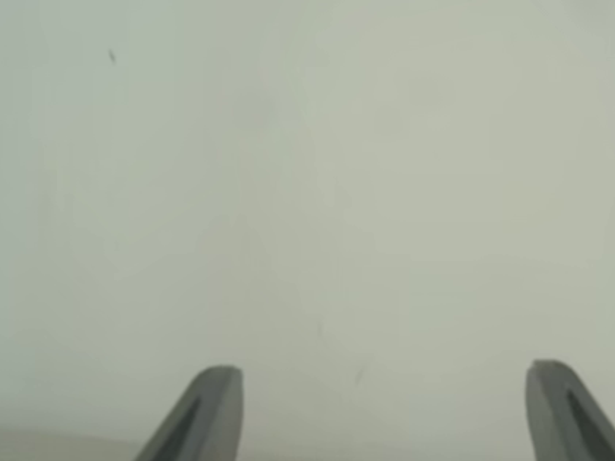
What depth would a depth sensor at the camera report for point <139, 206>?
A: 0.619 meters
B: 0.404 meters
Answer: A
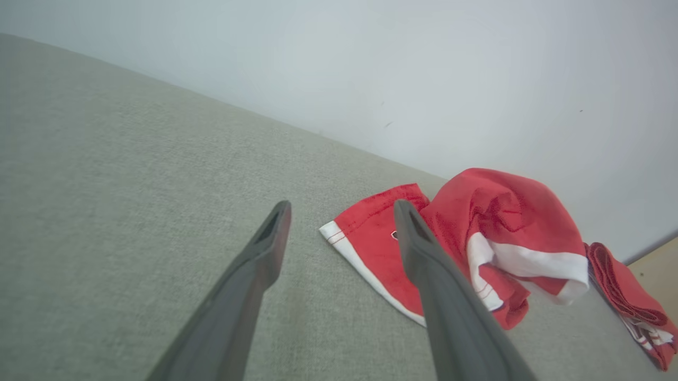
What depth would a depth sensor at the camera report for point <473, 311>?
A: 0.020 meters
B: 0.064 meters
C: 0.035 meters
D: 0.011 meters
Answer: B
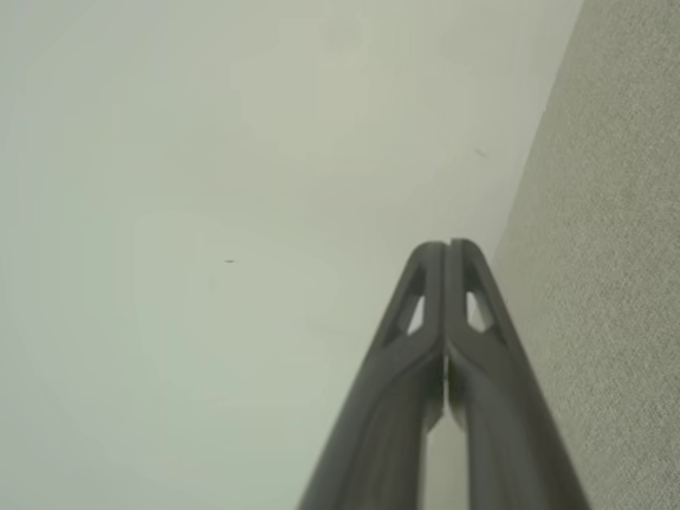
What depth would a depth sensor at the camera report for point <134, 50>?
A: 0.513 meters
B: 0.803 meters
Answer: A
